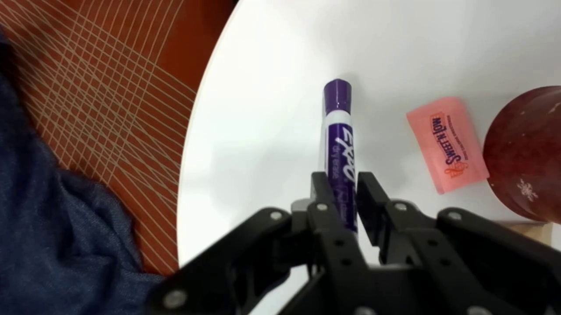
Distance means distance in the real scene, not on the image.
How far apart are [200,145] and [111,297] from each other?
39.9 cm

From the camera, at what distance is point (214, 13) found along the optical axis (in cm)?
50.5

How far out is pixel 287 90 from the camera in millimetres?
226

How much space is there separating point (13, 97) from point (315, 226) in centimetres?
56.7

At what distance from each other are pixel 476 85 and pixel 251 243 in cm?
19.9

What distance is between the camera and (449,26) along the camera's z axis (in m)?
0.217

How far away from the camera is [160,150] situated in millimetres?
500

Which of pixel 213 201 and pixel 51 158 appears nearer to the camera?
pixel 213 201

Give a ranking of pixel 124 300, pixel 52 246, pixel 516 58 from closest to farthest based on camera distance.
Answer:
pixel 516 58, pixel 52 246, pixel 124 300

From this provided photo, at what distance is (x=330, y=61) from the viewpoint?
22.3cm

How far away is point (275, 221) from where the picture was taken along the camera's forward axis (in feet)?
0.382

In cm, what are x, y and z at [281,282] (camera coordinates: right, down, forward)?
(-0.1, 4.7, 12.3)

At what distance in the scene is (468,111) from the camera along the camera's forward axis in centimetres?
22.2

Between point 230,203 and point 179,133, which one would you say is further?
point 179,133

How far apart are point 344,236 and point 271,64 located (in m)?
0.156

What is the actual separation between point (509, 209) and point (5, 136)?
618 mm

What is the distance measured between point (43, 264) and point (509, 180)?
56.6cm

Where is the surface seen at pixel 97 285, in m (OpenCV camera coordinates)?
(-0.274, 0.188, 0.476)

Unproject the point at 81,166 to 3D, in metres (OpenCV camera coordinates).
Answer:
(-0.319, 0.012, 0.509)

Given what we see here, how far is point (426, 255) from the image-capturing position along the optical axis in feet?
0.302

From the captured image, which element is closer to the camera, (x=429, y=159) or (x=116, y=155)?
(x=429, y=159)

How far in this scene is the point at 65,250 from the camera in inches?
18.66

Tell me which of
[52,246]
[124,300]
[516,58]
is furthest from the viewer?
[124,300]
